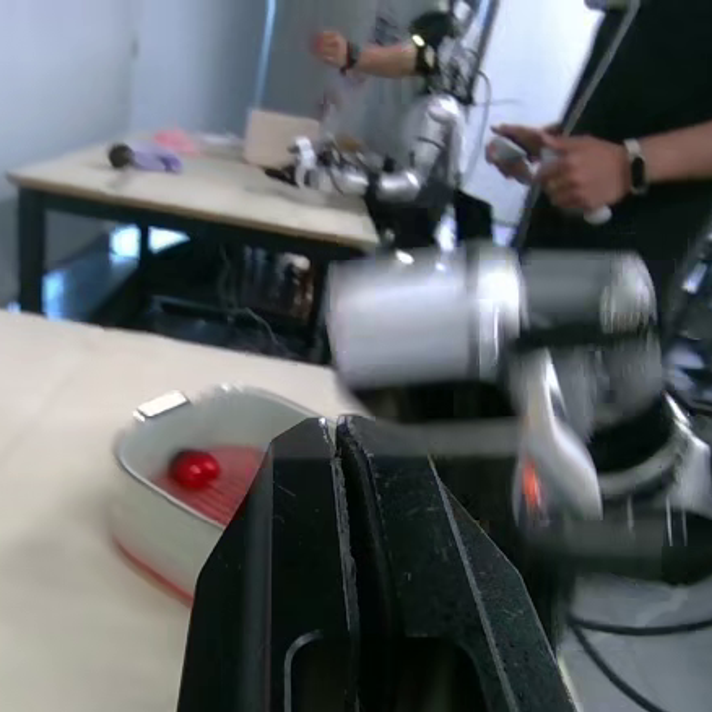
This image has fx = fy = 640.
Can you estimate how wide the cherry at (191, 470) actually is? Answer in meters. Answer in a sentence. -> To fit around the cherry at (191, 470), the fingers should spread 0.034 meters.
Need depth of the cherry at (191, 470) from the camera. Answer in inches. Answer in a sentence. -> The estimated depth of the cherry at (191, 470) from the camera is 16.6 inches.
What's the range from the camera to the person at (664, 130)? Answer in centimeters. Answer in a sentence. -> Measured from the camera, the person at (664, 130) is 90.8 centimeters away.
